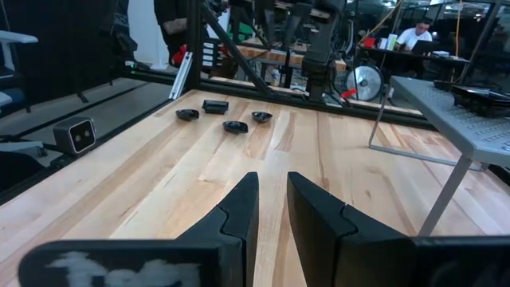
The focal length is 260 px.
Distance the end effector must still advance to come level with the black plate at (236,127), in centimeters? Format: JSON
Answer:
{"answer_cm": 42.3}
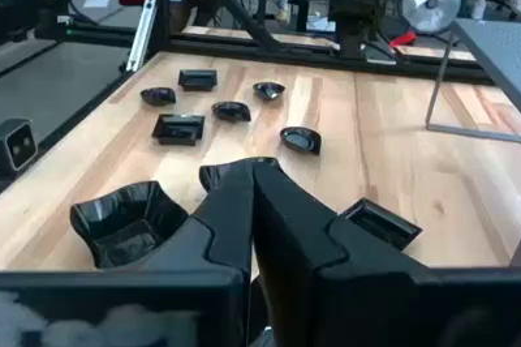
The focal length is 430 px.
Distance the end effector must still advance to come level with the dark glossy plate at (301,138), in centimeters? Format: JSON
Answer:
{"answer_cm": 39.2}
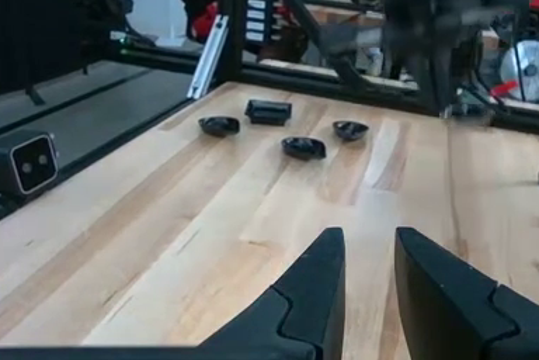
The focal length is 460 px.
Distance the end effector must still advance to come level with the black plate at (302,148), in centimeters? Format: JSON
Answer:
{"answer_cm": 42.5}
